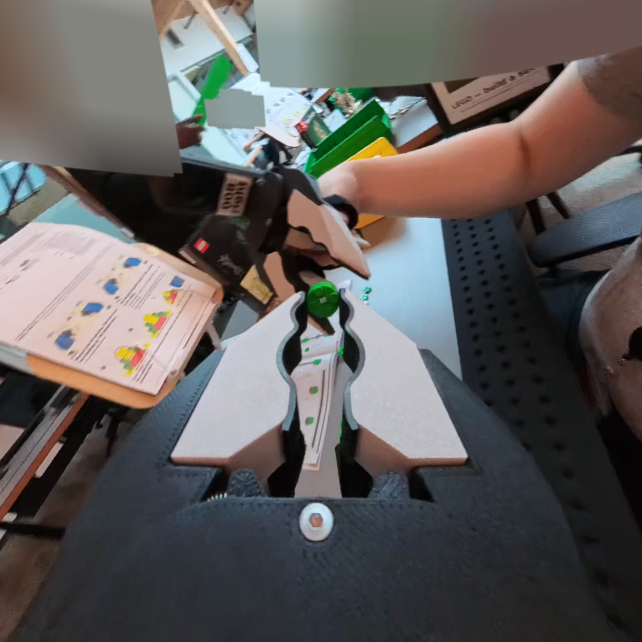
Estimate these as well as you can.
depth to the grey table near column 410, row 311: 477 mm.
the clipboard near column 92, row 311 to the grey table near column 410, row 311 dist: 592 mm.
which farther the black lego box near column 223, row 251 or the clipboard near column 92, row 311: The black lego box.
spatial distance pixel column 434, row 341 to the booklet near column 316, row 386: 208 mm.
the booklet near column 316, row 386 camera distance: 499 mm.
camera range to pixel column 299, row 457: 436 mm.
